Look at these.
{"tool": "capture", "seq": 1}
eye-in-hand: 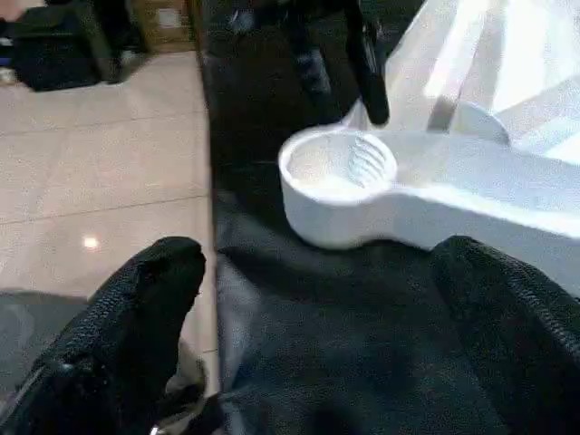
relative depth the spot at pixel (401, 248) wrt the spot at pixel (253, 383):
5.2cm.
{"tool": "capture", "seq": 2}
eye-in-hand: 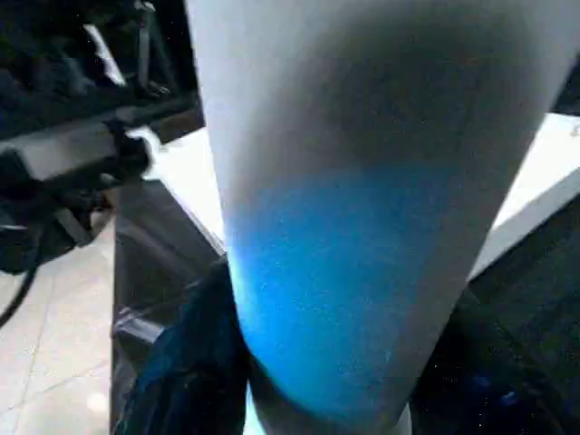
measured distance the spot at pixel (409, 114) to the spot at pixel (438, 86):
0.4cm.
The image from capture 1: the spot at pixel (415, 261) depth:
21.4cm.
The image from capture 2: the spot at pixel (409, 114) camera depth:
3.9cm.
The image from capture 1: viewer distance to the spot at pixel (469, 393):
16.3cm.
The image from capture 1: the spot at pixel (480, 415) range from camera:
15.6cm.
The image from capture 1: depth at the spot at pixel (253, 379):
16.9cm.
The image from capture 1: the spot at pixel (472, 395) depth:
16.2cm.
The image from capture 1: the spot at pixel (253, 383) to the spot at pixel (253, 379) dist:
0.2cm.
